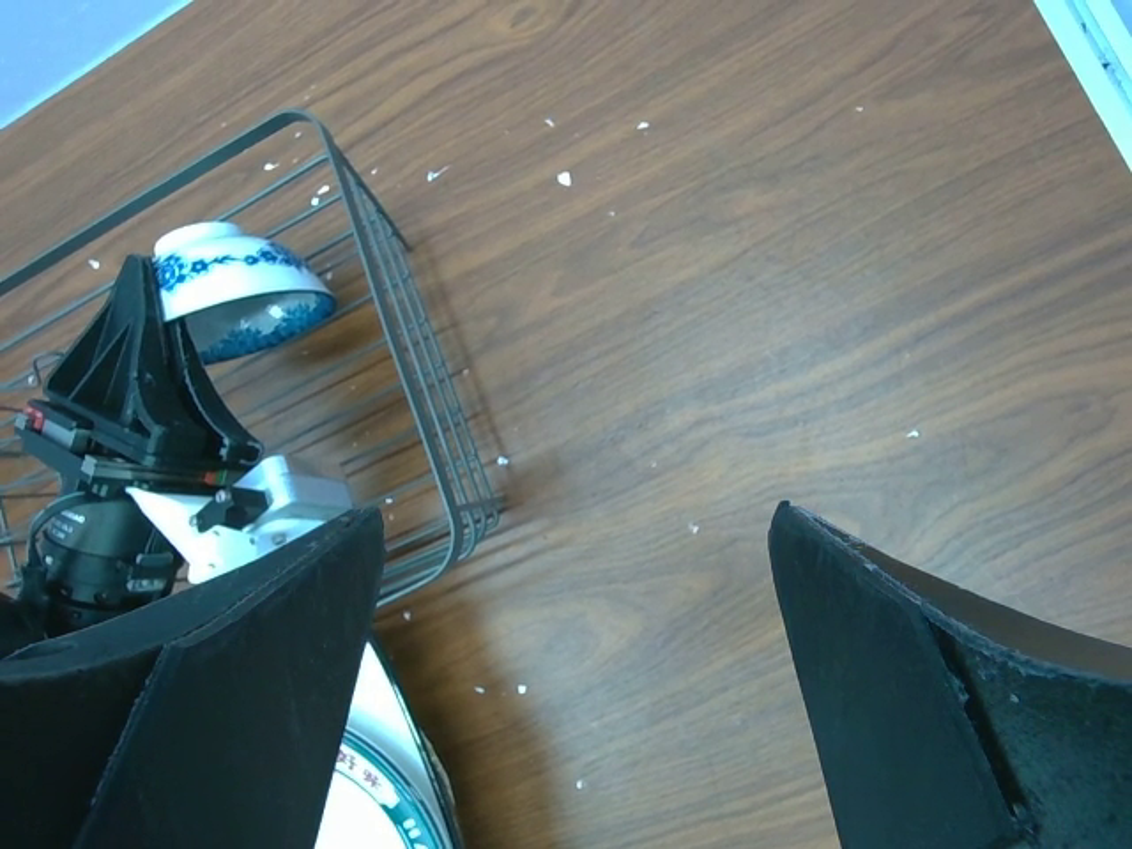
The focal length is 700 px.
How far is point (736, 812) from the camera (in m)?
0.383
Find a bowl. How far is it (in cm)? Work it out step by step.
Location: (276, 292)
Endpoints: (163, 306), (305, 263)
Apparent size = √((305 - 163)² + (306 - 263)²) = 148 px
True size ≈ 7.6 cm
Depth = focal length · true size / apparent size = 700 · 7.6 / 148 = 35.9 cm
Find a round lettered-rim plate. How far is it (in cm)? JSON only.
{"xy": [375, 812], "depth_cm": 36.2}
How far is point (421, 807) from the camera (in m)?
0.342
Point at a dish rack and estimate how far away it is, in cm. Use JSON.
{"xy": [356, 398], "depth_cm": 45.9}
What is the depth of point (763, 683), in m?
0.384
